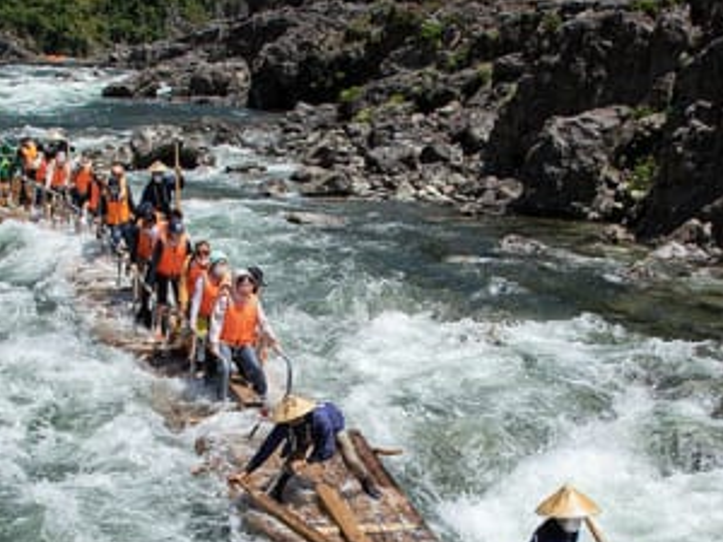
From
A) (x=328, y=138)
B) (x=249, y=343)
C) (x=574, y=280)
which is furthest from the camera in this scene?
(x=328, y=138)

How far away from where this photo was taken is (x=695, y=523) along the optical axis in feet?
41.9

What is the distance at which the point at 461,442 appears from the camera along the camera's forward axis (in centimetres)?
1485

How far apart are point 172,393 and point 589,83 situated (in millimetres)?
21193

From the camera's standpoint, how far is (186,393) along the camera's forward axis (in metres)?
15.5

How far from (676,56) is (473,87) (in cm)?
1202

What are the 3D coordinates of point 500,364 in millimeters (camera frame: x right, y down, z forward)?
(2279, 1557, 17922)

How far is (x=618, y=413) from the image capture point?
1584 centimetres

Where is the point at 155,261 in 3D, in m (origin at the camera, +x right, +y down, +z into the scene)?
(-3.36, -0.15, 17.67)

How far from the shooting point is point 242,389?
15561 millimetres

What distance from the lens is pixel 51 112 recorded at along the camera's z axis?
5348 cm

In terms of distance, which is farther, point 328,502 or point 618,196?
point 618,196

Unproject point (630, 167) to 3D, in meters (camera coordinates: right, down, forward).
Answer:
(7.35, -2.81, 30.30)

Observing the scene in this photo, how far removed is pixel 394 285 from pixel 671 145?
9.41 metres

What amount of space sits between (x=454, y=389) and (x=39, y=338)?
687 cm

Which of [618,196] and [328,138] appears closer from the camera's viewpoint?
[618,196]

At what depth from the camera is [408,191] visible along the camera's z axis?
33615 mm

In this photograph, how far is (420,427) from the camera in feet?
50.0

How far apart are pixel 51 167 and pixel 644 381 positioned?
14.6m

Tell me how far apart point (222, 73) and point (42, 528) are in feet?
187

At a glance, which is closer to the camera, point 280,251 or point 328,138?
point 280,251

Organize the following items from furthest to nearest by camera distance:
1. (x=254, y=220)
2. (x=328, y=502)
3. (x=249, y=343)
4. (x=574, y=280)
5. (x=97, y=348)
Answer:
(x=254, y=220)
(x=574, y=280)
(x=97, y=348)
(x=249, y=343)
(x=328, y=502)

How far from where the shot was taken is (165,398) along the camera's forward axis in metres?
15.4
